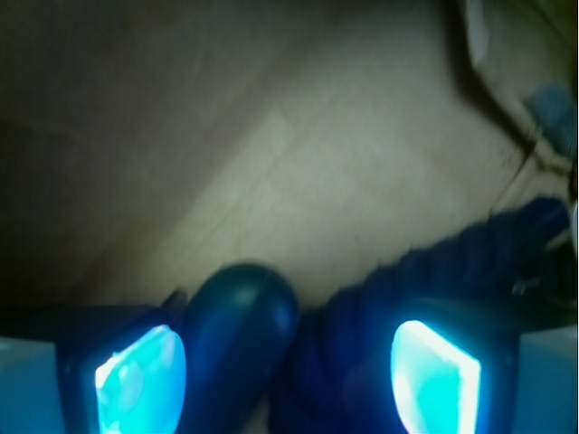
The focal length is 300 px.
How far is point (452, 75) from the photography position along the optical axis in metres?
0.097

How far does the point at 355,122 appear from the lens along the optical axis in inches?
3.79

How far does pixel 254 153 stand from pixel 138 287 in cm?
5.5

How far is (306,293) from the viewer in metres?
0.091

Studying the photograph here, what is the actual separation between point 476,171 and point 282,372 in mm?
85

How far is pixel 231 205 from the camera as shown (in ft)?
0.309

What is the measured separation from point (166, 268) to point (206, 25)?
0.242 feet

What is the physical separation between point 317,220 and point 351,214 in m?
0.011

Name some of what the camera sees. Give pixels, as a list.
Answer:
- dark navy twisted rope (435, 267)
- glossy dark green oblong pickle (238, 348)

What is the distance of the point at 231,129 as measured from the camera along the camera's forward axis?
0.094 m

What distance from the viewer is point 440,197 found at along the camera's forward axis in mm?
92

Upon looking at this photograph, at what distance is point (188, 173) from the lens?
0.303 feet

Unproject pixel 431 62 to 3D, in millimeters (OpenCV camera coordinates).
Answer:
(53, -54, 97)

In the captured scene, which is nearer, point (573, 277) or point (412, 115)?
point (573, 277)

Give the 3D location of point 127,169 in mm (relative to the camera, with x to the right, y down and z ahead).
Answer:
(-44, -15, 87)

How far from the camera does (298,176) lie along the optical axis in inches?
3.75

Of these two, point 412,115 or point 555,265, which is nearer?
point 555,265
